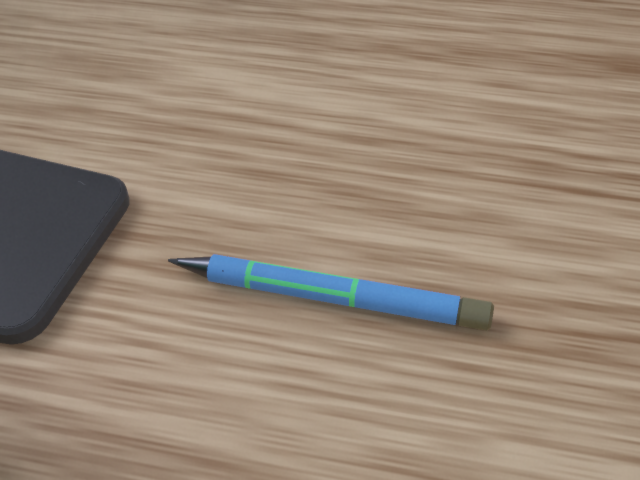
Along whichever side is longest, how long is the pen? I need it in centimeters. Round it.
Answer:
Judging from the image, the pen is about 11 cm long.
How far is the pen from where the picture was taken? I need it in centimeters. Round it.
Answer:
Looking through the camera, the pen is about 27 cm away.
